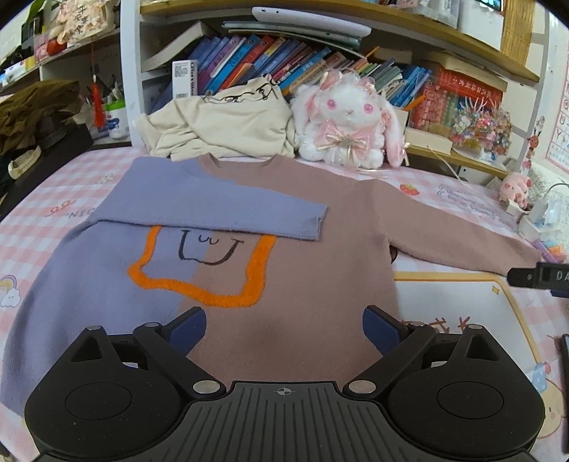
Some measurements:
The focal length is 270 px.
> Depth of the surface at (80, 160) from the viewer? (Unit: mm) No need to be exact. Leave out the unit.
470
> Range to the surface at (482, 375)? (Unit: mm) No need to be exact. Leave out the unit.
53
> Figure out whether the surface at (423, 229) or the surface at (464, 189) is nearer the camera.
surface at (423, 229)
